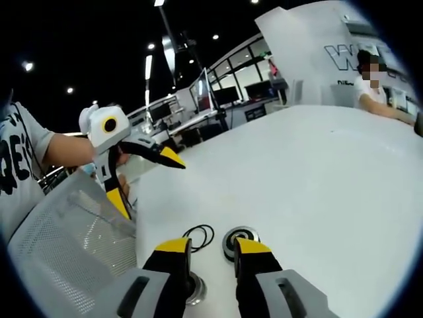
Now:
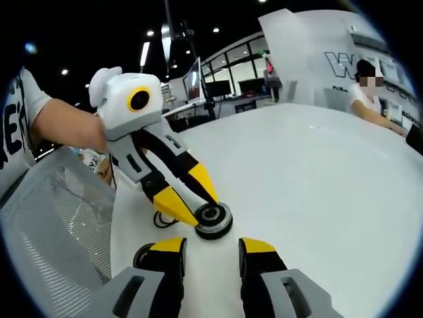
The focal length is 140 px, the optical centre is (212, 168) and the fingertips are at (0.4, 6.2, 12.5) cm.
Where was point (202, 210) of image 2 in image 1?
[231, 235]
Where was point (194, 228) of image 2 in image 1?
[223, 252]
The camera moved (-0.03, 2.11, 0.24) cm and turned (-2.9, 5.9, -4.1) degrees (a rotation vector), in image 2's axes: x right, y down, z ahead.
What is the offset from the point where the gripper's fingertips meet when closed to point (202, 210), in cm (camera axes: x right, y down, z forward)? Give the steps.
Same point in image 1: (231, 235)
Lens distortion: too large to triangulate
Estimated depth ≈ 14.9 cm
Right of the camera = (x - centre x) * depth / focal length = (202 - 212) * 14.9 / 140 = -1.1 cm
Down from the camera = (y - centre y) * depth / focal length = (210 - 168) * 14.9 / 140 = 4.5 cm
Offset = (right, down, depth) - fingertips = (-1.1, 4.5, 14.9) - (0.4, 6.2, 12.5) = (-1.5, -1.7, 2.4) cm
Between the fingers? no
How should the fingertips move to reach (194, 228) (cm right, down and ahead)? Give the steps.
Same point in image 1: (223, 252)
Lens distortion: too large to triangulate
Estimated depth ≈ 14.1 cm
Right of the camera ≈ -2.0 cm
Down from the camera ≈ 6.5 cm
Offset = (right, down, depth) - fingertips = (-2.0, 6.5, 14.1) - (0.4, 6.2, 12.5) = (-2.4, 0.3, 1.6) cm
Between the fingers? no
